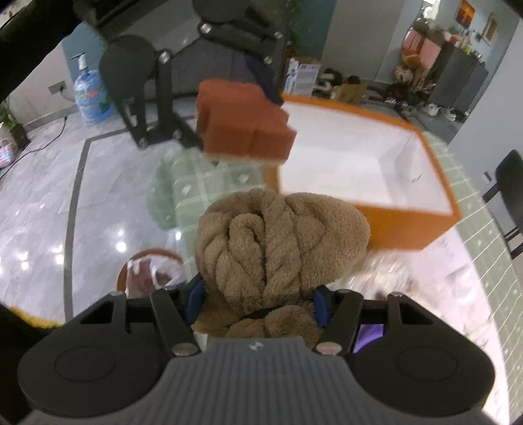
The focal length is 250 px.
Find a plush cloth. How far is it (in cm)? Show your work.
Location: (265, 248)
Opposite edges: (196, 258), (342, 273)
Apparent size = sqrt((342 - 196)^2 + (273 - 258)^2) = 147 px
True size ≈ 7.9 cm
Depth = focal length * true size / apparent size = 250 * 7.9 / 147 = 13.4 cm
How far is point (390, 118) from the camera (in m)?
0.375
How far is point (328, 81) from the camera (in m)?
1.819
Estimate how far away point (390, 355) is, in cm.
5.0
